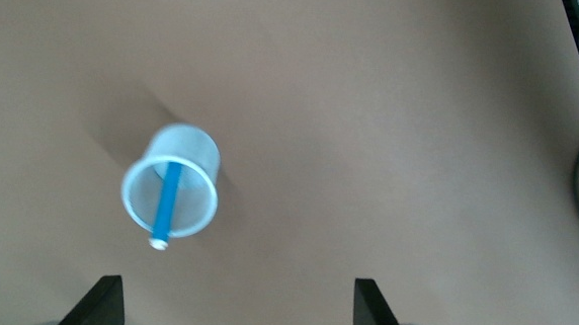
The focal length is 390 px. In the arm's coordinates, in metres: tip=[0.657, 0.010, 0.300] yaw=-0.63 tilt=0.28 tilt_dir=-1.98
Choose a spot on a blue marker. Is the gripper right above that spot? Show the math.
Blue marker: at (159, 239)
Where the gripper would land: (239, 97)
Gap right in the image ~ -0.080 m
Gap up in the image ~ -0.106 m
Image right, in the arm's axes = (cos(yaw), sin(yaw)) = (cos(-0.63), sin(-0.63)) = (0.808, -0.589)
Image up, in the arm's axes = (-sin(yaw), cos(yaw)) = (0.589, 0.808)
Move = gap right * image right + gap up * image up = -0.080 * (0.808, -0.589) + (-0.106) * (0.589, 0.808) = (-0.127, -0.039) m
New position = tip + move = (0.657, 0.010) + (-0.127, -0.039) = (0.530, -0.029) m
Distance to move = sqrt((-0.127)**2 + (-0.039)**2) = 0.133 m
Lined up (within 0.02 m)? 0.133 >= 0.02, so no
